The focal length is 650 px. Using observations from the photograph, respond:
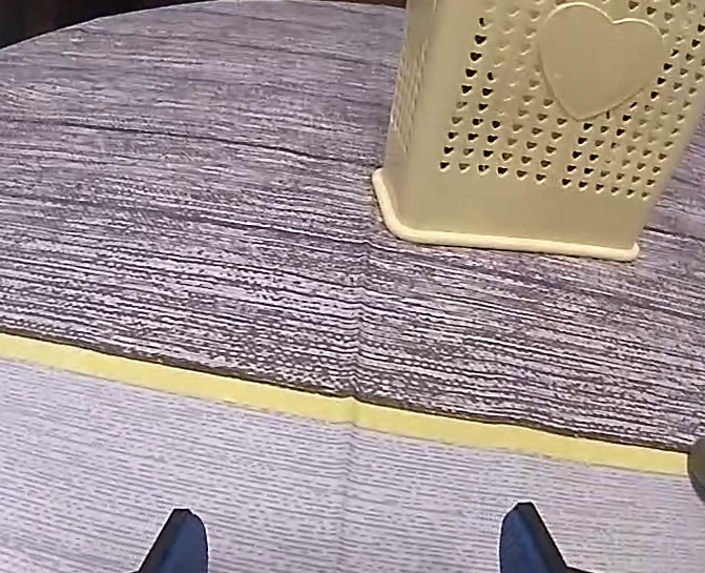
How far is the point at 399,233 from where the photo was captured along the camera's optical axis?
11.21 inches

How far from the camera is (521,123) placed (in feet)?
0.839

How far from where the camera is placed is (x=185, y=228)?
268 millimetres

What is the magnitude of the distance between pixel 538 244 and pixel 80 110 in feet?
0.872

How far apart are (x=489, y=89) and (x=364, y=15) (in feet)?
1.288

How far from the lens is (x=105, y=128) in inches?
13.11

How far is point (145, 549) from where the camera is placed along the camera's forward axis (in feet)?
0.504

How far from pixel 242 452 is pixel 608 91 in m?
0.200

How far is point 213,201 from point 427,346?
0.398 ft

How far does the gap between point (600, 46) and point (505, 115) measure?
0.049 m

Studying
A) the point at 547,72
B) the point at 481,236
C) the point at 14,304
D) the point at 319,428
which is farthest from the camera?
the point at 481,236

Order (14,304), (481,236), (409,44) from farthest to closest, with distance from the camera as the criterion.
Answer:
1. (481,236)
2. (409,44)
3. (14,304)

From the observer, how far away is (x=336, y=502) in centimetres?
17.5

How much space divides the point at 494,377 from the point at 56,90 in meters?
0.316

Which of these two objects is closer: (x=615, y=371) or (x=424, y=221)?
(x=615, y=371)

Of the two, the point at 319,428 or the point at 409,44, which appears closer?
the point at 319,428

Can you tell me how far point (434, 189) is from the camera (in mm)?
273

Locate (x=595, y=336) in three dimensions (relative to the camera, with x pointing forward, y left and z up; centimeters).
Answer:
(25.5, -10.1, -2.0)

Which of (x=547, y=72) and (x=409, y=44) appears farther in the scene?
(x=409, y=44)

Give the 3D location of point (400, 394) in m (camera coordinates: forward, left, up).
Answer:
(0.212, -0.016, -0.036)

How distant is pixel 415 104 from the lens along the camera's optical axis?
0.832 ft

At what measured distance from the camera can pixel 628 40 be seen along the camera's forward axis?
0.752ft

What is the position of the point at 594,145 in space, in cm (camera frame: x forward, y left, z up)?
(26.4, -10.5, 6.3)
